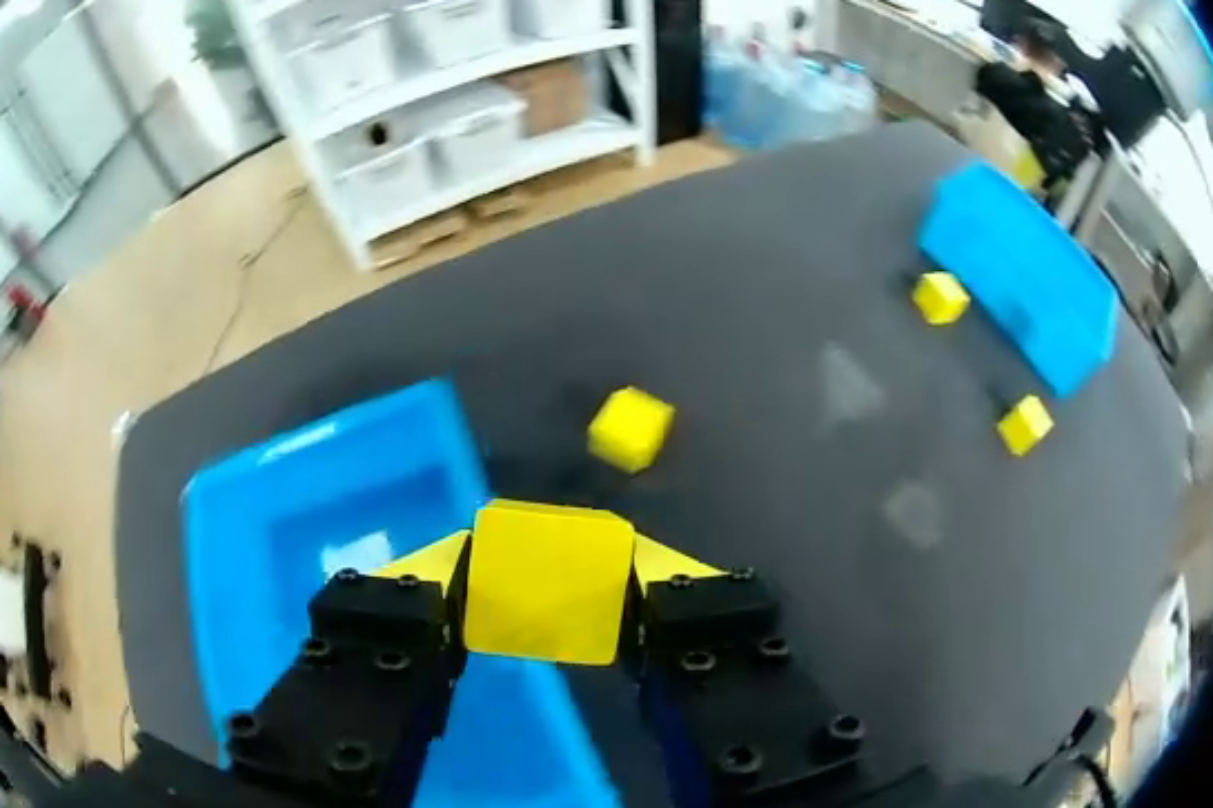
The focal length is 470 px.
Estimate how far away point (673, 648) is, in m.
0.068
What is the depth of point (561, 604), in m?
0.087
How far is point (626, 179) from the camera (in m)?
1.620
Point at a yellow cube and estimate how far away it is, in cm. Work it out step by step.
Location: (633, 421)
Opposite edges: (600, 414), (662, 445)
Size in the image = √((662 - 600)² + (445 - 414)²) = 69 px
True size ≈ 3.9 cm
Depth = focal length × true size / size in the image = 470 × 3.9 / 69 = 26.6 cm
